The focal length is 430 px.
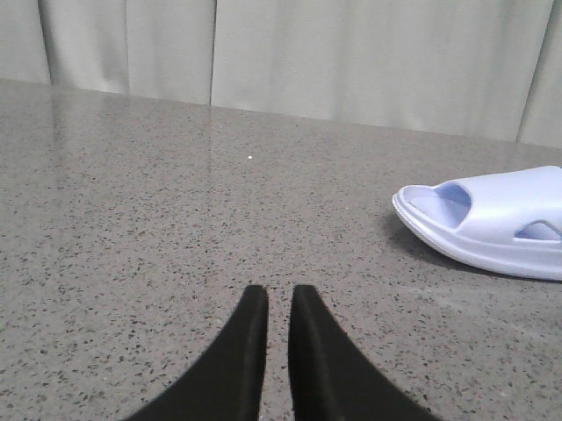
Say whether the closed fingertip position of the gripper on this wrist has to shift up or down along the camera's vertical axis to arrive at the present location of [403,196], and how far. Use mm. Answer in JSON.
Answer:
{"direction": "up", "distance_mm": 30}

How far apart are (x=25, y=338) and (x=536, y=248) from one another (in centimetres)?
30.1

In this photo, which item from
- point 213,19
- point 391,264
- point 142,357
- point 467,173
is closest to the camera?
point 142,357

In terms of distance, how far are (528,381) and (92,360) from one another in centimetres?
20.6

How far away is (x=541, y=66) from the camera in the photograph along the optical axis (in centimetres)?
57.8

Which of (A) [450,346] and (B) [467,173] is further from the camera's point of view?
(B) [467,173]

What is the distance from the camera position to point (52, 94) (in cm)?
60.2

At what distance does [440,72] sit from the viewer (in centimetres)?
59.3

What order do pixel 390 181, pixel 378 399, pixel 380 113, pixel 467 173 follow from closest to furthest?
pixel 378 399 < pixel 390 181 < pixel 467 173 < pixel 380 113

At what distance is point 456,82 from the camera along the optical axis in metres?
0.595

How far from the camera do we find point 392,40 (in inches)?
23.01

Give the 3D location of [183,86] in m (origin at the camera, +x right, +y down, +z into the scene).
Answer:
(-0.142, -0.154, 0.627)

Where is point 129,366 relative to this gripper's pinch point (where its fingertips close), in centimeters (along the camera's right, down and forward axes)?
(-6.8, 4.5, 8.0)

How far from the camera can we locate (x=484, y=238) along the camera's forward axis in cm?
28.7

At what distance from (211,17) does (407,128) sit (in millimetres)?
314

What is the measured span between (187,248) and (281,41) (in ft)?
1.280

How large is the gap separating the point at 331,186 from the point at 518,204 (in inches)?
6.35

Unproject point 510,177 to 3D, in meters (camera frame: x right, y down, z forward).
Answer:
(0.173, -0.012, 0.329)

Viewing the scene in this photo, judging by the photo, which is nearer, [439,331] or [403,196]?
[439,331]

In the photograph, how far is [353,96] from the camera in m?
0.620

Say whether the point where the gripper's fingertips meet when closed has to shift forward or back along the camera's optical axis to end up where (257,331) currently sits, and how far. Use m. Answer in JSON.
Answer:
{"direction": "back", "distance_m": 0.029}

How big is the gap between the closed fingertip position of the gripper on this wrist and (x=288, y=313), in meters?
0.127

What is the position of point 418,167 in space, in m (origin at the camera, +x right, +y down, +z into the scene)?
(0.152, -0.028, 0.482)

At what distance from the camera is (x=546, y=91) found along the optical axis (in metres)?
0.589

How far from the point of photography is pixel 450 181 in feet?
1.134

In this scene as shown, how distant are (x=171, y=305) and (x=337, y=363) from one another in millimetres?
176

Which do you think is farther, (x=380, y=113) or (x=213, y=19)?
(x=380, y=113)
